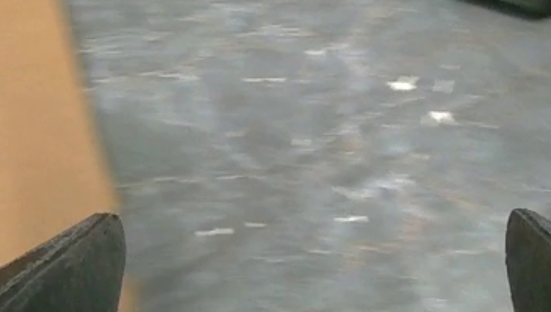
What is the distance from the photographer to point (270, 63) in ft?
1.055

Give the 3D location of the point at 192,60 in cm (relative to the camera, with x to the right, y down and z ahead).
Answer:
(-3.7, -4.4, 31.2)

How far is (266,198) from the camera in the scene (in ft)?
0.973

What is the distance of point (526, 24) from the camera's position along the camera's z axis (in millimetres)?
369

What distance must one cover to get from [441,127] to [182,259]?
0.465 ft

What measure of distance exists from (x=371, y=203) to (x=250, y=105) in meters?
0.070

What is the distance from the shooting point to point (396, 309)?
292 mm

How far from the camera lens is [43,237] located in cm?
24.6

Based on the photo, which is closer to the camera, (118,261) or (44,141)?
(118,261)

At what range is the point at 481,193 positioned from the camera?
1.057ft

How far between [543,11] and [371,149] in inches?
5.31

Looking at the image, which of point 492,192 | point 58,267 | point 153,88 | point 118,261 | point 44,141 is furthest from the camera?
point 492,192

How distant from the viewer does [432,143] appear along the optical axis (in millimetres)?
326

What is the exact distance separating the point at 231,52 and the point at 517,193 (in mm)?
155

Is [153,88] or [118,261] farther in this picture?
[153,88]

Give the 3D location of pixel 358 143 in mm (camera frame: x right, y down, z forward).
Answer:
(40, -6, 317)

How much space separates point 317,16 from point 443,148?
9.0cm

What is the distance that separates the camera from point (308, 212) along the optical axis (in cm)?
29.9

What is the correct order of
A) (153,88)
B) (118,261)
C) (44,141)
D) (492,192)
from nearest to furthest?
(118,261)
(44,141)
(153,88)
(492,192)

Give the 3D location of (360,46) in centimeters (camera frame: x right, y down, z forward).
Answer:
(4.3, -5.5, 33.7)

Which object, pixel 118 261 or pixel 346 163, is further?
pixel 346 163

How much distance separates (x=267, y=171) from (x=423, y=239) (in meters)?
0.077

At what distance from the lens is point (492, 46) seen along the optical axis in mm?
358
